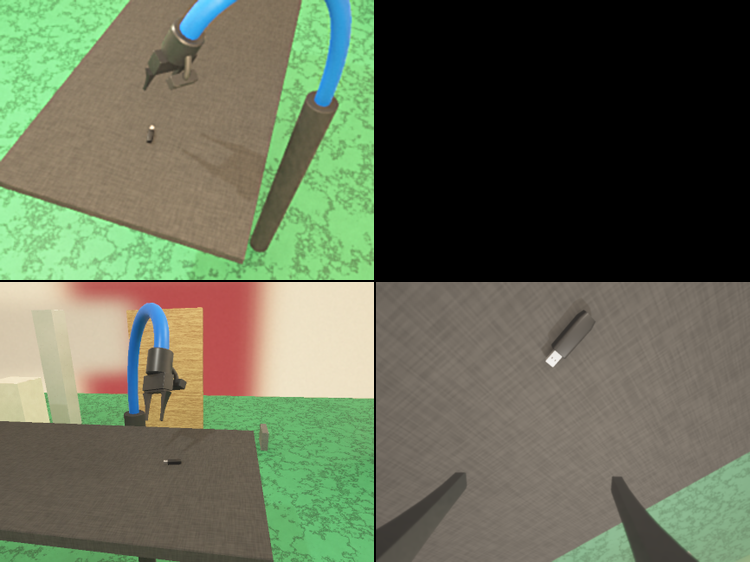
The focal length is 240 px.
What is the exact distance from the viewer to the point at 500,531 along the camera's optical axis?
1.106 ft

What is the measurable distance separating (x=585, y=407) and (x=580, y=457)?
0.070 meters

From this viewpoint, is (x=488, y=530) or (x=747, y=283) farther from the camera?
(x=488, y=530)

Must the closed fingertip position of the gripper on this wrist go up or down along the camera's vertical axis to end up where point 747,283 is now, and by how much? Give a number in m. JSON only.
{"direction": "up", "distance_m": 0.146}

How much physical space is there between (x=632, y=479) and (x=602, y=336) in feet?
0.682

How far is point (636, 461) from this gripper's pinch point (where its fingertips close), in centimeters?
23.1

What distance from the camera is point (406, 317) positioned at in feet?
0.550

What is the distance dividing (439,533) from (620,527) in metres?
2.189

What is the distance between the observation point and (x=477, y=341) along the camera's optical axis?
0.186 metres

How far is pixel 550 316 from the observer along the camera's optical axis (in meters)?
0.186

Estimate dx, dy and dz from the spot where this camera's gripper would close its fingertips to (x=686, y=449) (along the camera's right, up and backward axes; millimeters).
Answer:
(176, -10, -208)

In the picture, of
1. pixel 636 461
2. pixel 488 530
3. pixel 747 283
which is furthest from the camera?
pixel 488 530

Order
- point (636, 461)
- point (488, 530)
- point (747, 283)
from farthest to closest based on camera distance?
point (488, 530), point (636, 461), point (747, 283)

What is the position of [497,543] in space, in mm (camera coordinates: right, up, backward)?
(-99, -183, -353)

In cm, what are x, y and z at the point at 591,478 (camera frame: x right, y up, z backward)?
(3.8, -7.5, -31.0)

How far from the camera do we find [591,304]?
18.7 centimetres

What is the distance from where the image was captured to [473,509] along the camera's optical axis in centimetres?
29.8

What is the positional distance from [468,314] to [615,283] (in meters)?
0.114

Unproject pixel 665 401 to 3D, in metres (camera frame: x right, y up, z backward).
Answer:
(0.112, 0.023, -0.259)

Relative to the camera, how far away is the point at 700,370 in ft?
0.801

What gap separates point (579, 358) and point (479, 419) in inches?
4.36

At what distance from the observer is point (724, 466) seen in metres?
1.972

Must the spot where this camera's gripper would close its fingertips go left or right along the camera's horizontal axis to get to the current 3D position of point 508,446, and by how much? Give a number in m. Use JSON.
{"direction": "left", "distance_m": 0.048}

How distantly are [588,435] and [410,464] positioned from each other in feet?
0.620

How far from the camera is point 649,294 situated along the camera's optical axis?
191 millimetres

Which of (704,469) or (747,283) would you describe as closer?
(747,283)

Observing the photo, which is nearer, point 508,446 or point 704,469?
point 508,446
